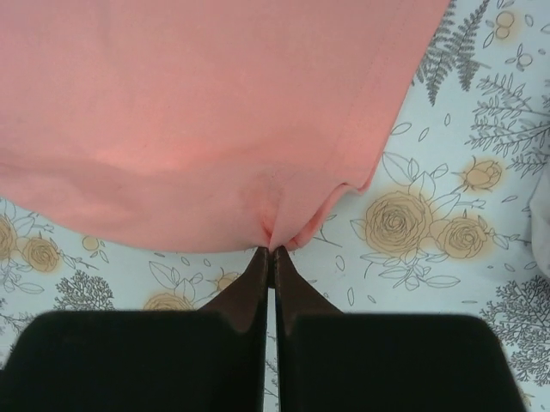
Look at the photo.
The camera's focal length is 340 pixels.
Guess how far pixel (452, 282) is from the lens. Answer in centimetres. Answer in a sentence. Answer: The camera is 21.3 centimetres from pixel (452, 282).
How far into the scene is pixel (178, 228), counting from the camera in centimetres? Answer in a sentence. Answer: It's about 21.2 centimetres away.
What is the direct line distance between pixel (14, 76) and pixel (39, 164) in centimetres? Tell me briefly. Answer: roughly 5.6 centimetres
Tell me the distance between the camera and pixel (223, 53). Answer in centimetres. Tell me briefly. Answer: Roughly 19.6 centimetres.
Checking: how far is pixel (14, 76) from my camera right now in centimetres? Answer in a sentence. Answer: That's 21.0 centimetres.
